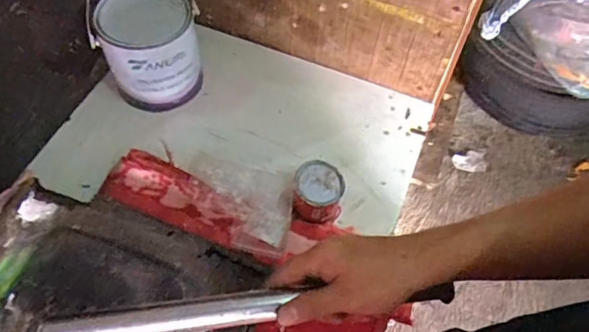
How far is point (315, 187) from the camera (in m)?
0.710
